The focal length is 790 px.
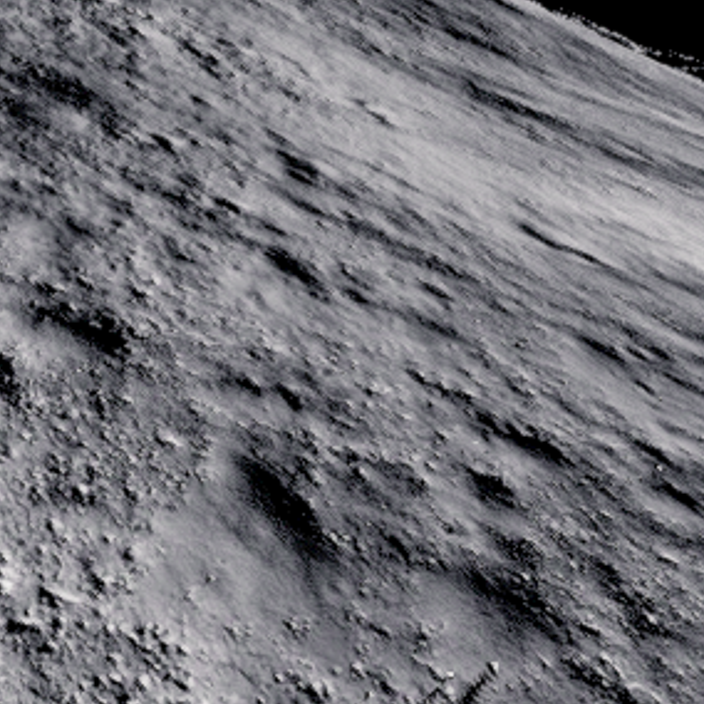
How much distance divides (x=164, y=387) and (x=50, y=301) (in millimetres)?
1516

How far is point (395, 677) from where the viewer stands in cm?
494

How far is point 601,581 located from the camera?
626cm

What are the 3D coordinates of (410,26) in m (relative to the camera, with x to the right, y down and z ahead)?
(3.15, -17.63, 40.60)

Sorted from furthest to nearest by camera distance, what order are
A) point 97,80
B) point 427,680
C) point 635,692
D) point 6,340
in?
point 97,80, point 6,340, point 635,692, point 427,680

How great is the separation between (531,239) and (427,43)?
27765mm

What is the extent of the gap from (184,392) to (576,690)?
3.55 m

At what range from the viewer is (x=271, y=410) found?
681 cm

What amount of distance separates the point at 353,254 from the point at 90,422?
214 inches

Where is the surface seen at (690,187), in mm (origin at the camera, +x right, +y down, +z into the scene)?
(11680, -5778, 26727)

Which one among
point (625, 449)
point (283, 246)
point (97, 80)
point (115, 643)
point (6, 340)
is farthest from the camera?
point (97, 80)

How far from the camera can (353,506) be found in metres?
6.09

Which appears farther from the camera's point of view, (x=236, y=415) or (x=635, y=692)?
(x=236, y=415)

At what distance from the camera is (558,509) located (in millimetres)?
6877

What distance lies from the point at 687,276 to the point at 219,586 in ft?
42.2

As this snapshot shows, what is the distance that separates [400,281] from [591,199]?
11.0m

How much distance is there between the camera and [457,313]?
32.6 ft

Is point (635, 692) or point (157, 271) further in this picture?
point (157, 271)

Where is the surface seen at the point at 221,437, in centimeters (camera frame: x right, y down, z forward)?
(-100, 62, 630)

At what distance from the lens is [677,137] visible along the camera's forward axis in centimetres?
3863

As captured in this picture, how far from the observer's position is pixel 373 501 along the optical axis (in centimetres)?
621

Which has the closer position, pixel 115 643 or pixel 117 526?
pixel 115 643

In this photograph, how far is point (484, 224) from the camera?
1421 centimetres
